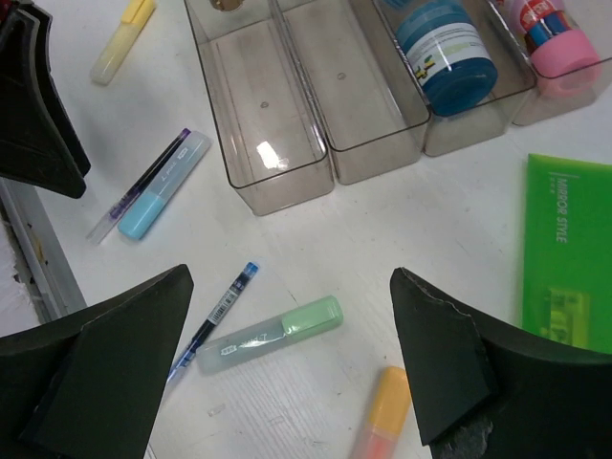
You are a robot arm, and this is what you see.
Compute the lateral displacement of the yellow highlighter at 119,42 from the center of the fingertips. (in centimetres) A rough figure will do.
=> My estimate is 21 cm left.
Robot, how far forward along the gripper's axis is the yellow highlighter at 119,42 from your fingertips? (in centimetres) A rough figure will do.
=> Looks like 35 cm.
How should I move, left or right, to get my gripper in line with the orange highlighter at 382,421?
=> Right, that's it.
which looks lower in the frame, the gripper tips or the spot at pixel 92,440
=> The spot at pixel 92,440 is lower in the frame.
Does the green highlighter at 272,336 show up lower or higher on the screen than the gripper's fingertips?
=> In the photo, the green highlighter at 272,336 appears lower than the gripper's fingertips.
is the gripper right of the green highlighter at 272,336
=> Yes.
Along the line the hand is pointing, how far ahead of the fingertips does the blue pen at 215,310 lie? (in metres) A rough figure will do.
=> About 0.06 m.
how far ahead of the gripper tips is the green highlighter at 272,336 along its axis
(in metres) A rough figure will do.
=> Roughly 0.04 m.
